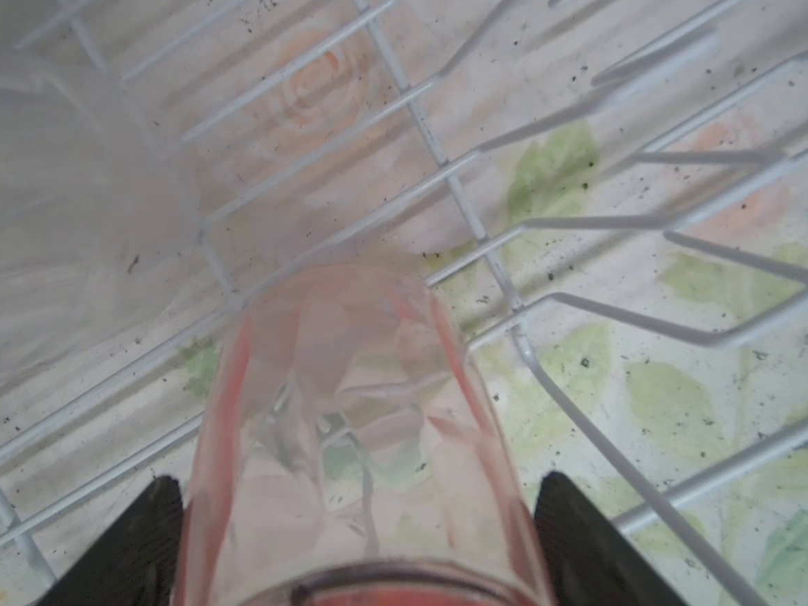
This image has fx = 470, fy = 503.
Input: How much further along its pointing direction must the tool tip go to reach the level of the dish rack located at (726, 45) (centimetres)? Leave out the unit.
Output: 11.3
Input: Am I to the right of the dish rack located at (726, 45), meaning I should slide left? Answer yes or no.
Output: no
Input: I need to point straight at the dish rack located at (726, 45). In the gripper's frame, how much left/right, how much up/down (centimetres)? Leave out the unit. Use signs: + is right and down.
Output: [13.1, -7.1]
